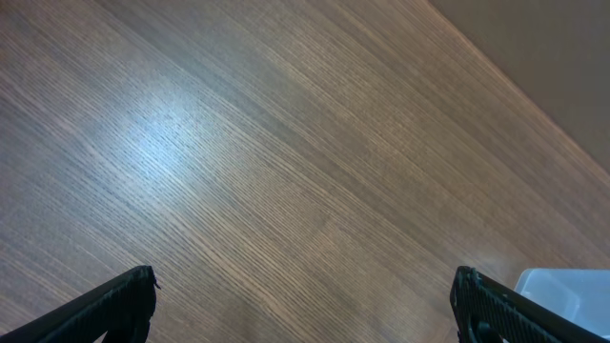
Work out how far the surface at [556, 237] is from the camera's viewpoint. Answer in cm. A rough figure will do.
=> 34 centimetres
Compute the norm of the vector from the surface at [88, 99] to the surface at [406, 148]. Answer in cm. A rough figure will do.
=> 30 centimetres
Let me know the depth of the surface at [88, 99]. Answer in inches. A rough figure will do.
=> 10 inches
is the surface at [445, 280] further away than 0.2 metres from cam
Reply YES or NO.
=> YES
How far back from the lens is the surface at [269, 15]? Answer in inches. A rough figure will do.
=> 12 inches
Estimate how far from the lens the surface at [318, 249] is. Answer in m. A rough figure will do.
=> 0.28 metres
